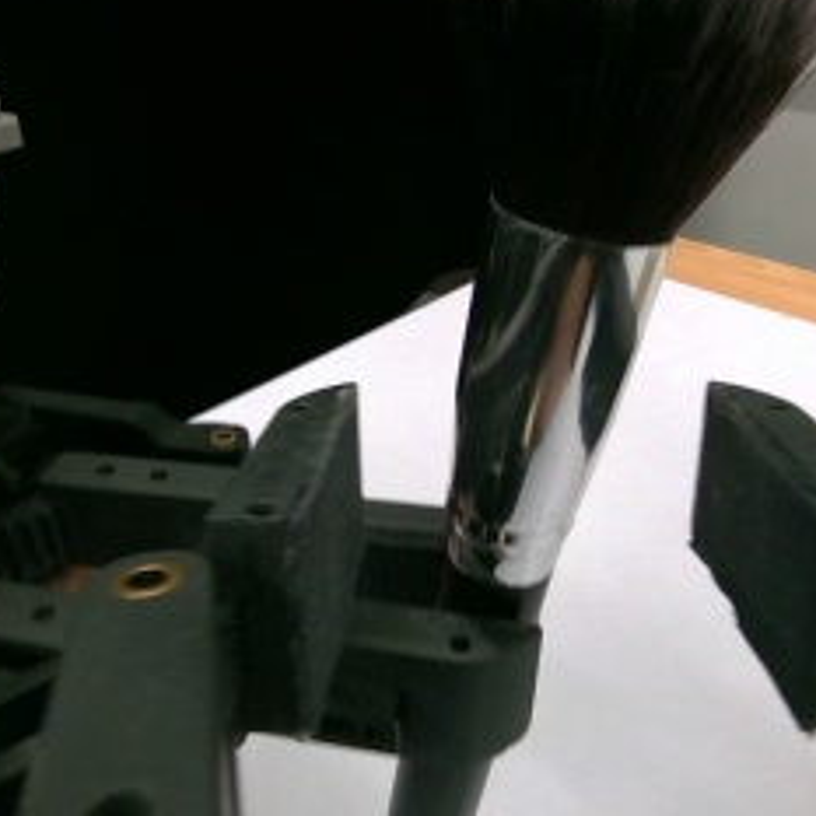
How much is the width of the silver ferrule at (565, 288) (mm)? 19
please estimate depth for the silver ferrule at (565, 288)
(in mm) 81
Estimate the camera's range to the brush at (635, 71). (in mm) 54
